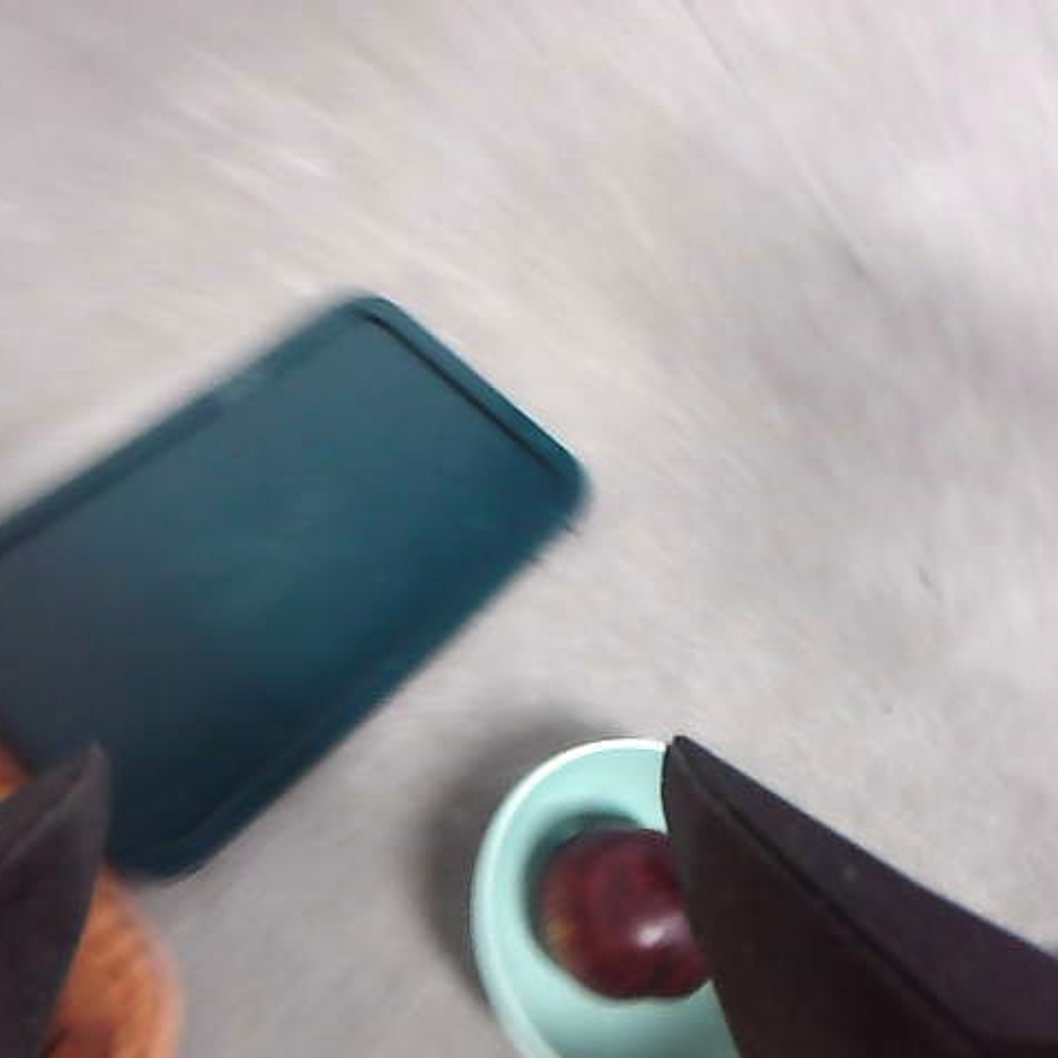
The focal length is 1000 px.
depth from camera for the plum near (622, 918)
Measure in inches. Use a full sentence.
Seen from the camera, the plum near (622, 918) lies at a depth of 12.7 in.

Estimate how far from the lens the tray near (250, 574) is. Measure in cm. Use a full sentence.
Looking through the camera, the tray near (250, 574) is about 42.5 cm away.

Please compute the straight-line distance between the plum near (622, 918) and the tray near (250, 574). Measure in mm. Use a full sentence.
The distance from the plum near (622, 918) to the tray near (250, 574) is 199 mm.

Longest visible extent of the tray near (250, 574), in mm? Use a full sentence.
The maximum extent of the tray near (250, 574) is roughly 267 mm.

